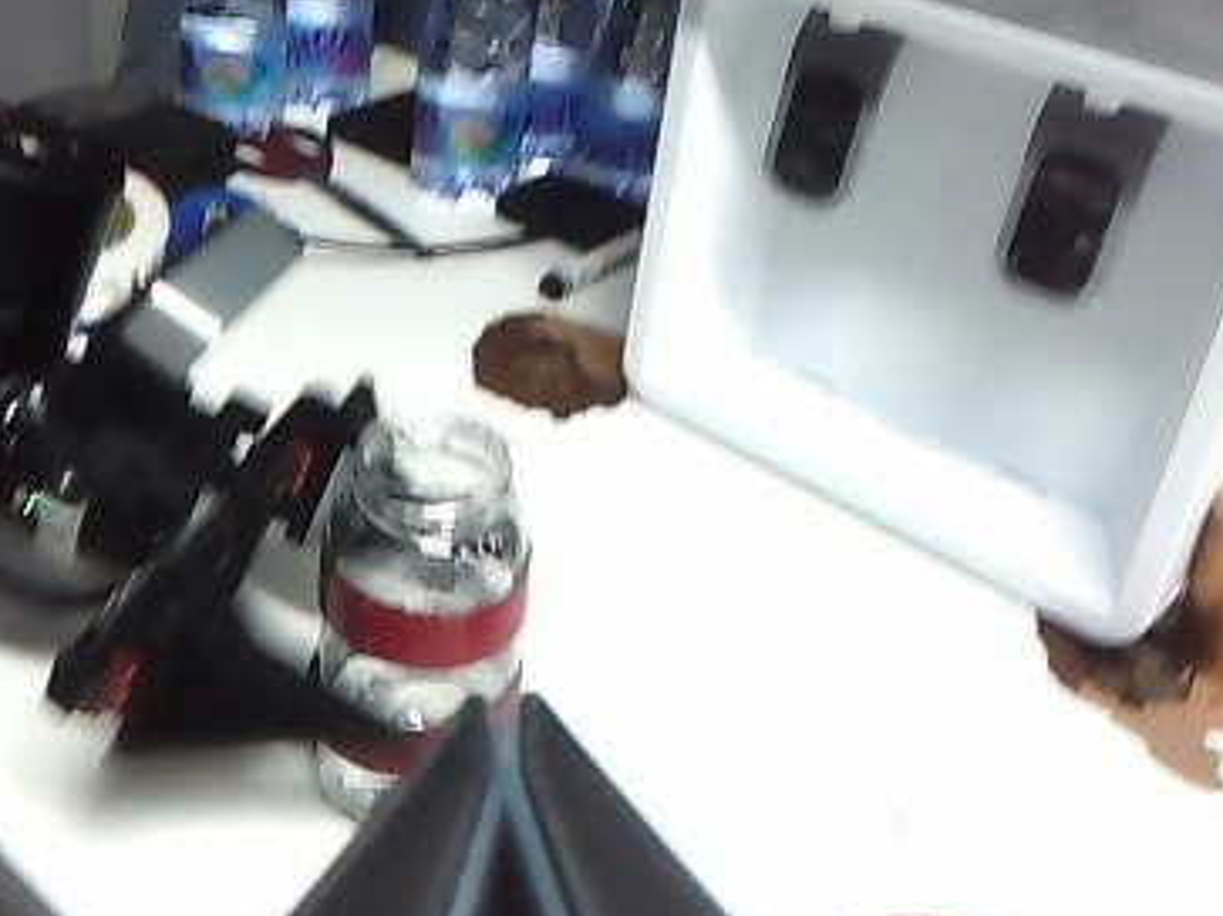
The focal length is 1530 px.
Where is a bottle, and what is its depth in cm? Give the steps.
Position in the image: (473, 52)
Edge pixels: (423, 47), (527, 55)
Size in pixels = √((527 - 423)² + (55 - 47)²) = 104 px
Physical size ≈ 6.0 cm
Depth = focal length × physical size / size in pixels = 1530 × 6.0 / 104 = 88.3 cm
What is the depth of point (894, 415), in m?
0.69
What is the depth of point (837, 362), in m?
0.70
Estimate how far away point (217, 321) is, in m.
0.45
